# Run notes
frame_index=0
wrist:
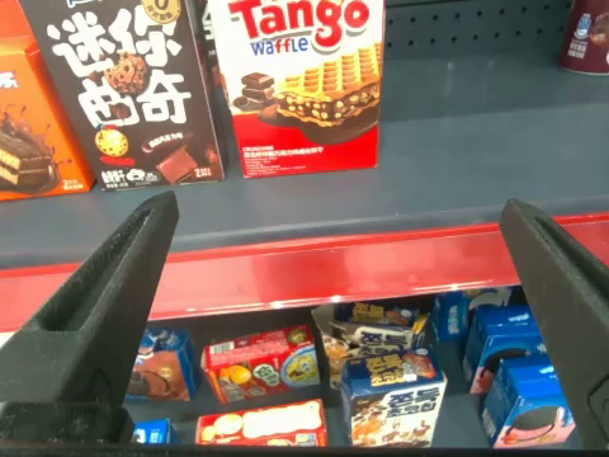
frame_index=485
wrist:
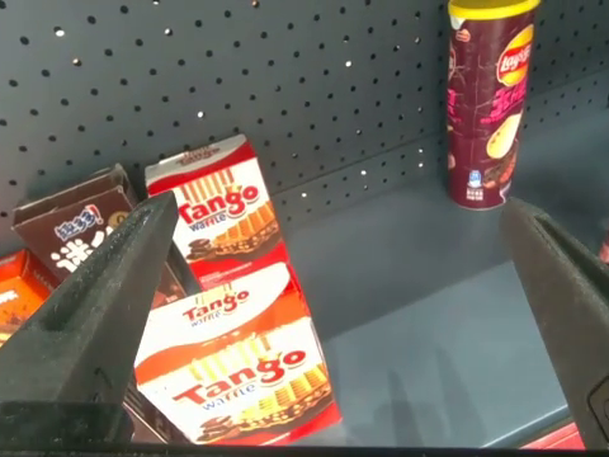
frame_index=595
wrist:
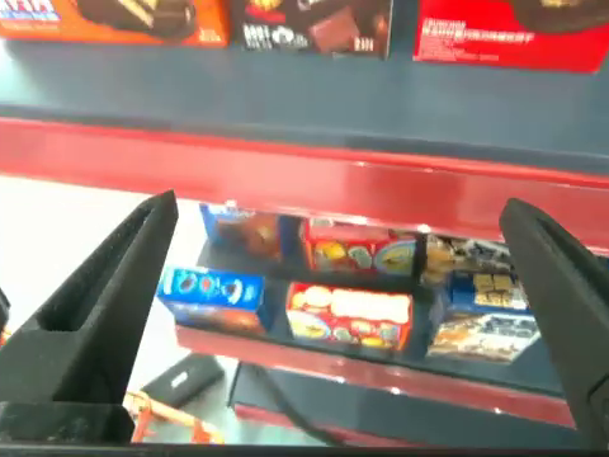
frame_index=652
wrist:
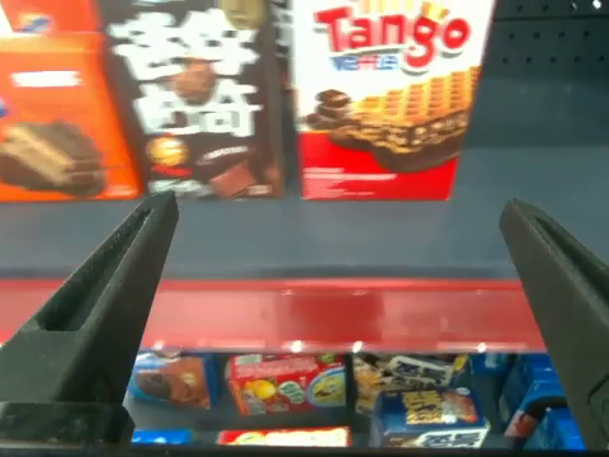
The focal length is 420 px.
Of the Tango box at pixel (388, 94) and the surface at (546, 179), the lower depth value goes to the Tango box at pixel (388, 94).
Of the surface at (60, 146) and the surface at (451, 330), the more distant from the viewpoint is the surface at (60, 146).
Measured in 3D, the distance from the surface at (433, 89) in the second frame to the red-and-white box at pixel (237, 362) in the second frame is 0.354 m.
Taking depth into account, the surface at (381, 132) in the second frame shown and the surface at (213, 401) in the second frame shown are 0.323 m apart.
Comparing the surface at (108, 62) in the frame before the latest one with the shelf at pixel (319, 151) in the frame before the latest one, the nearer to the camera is the shelf at pixel (319, 151) in the frame before the latest one.
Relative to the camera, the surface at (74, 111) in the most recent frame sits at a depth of 0.249 m.
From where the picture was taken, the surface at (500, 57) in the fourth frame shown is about 0.436 m away.
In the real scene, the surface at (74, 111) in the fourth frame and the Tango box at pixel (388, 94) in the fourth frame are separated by 0.183 m, point to point.
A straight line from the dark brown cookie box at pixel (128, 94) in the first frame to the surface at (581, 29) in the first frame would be 0.408 m long.
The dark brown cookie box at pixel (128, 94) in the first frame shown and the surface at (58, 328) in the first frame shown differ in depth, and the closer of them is the surface at (58, 328) in the first frame shown.
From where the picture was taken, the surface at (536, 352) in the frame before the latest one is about 0.547 m away.
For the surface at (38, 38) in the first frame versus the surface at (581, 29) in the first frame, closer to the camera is the surface at (38, 38) in the first frame.
